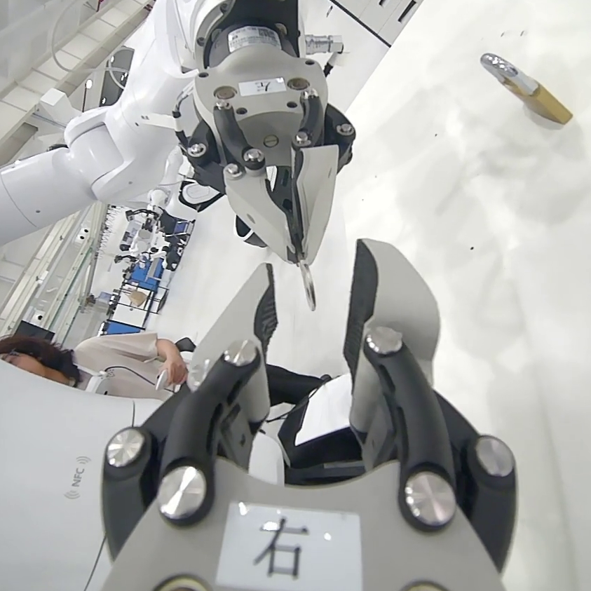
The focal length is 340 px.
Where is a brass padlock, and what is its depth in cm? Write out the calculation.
Position in the image: (529, 92)
Opposite edges: (486, 52), (565, 124)
Size in the image = sqrt((565 - 486)^2 + (124 - 52)^2) = 107 px
Real size: about 6.9 cm
Distance = focal length * real size / size in the image = 340 * 6.9 / 107 = 21.9 cm
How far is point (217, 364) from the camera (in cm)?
8.6
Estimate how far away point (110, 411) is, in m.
0.39
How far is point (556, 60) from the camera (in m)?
0.23
